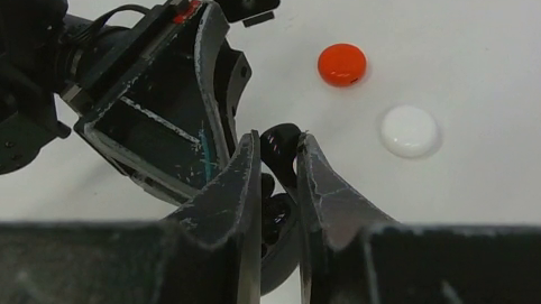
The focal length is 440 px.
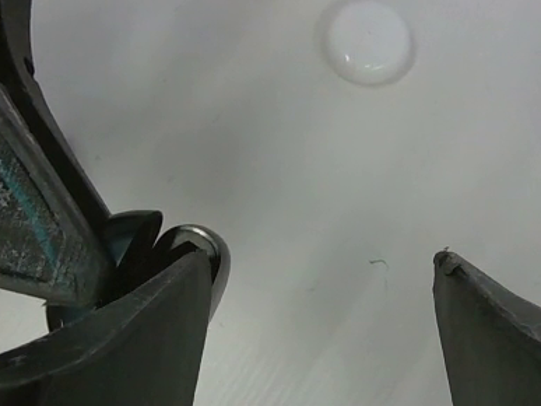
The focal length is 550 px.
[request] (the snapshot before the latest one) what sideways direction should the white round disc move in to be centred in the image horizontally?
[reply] left
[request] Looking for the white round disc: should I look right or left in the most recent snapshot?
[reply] right
